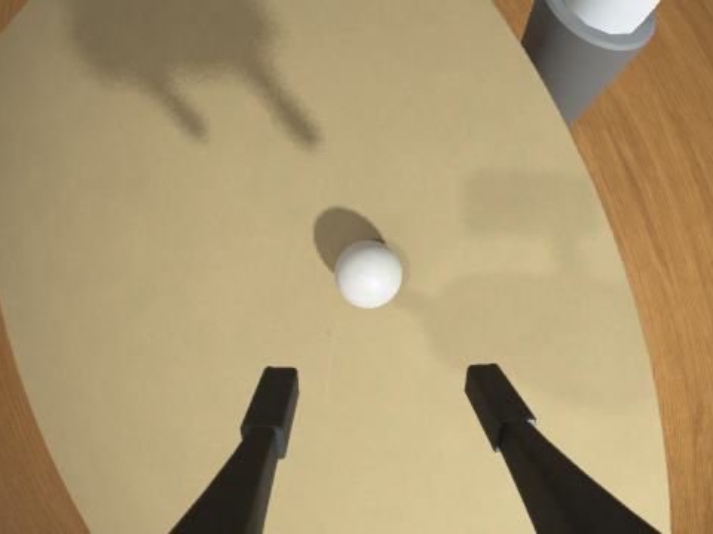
Operator: What's the spatial distance between the spot at (64, 163) and the ball at pixel (367, 273)?
a. 33.2 centimetres
b. 17.1 centimetres
Robot: a
Operator: What's the spatial distance between the spot at (697, 328) and the spot at (92, 328)?
a. 84.2 centimetres
b. 56.2 centimetres
c. 189.3 centimetres
d. 126.3 centimetres
Robot: d
Operator: What's the spatial distance between the spot at (66, 55) and the spot at (134, 333)?
a. 17.2 centimetres
b. 32.3 centimetres
Robot: b
Operator: What's the spatial distance between the spot at (652, 52) and the spot at (660, 487)?
a. 187.1 centimetres
b. 113.2 centimetres
Robot: b
Operator: Tell me the distance from the viewpoint to the ball at pixel (367, 273).
a. 21.7 centimetres
b. 79.3 centimetres
c. 41.4 centimetres
Robot: a
Operator: How far away does the spot at (66, 55) sit from the point where this was shot?
a. 32.0 centimetres
b. 69.4 centimetres
Robot: a
Operator: The spot at (64, 163) is how far from the camera?
a. 118.5 centimetres
b. 228.9 centimetres
c. 31.7 centimetres
d. 61.3 centimetres
Robot: c
Operator: Give the depth of the spot at (652, 52) relative to the camera.
a. 79.2 centimetres
b. 22.9 centimetres
c. 42.6 centimetres
Robot: a
